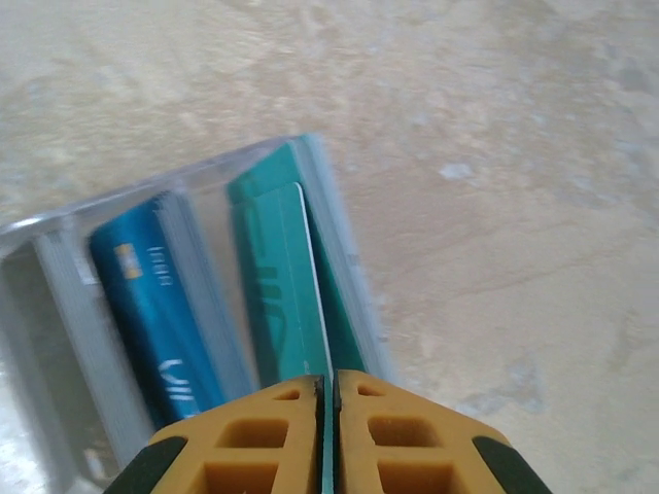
Would tapping the blue credit card at <165, 309> from the left move it closer to the middle of the image?
Answer:
yes
Of the blue credit card at <165, 309> or the thin teal credit card at <283, 298>, which one would someone be wrong to call the one on the left in this photo?
Answer:
the thin teal credit card
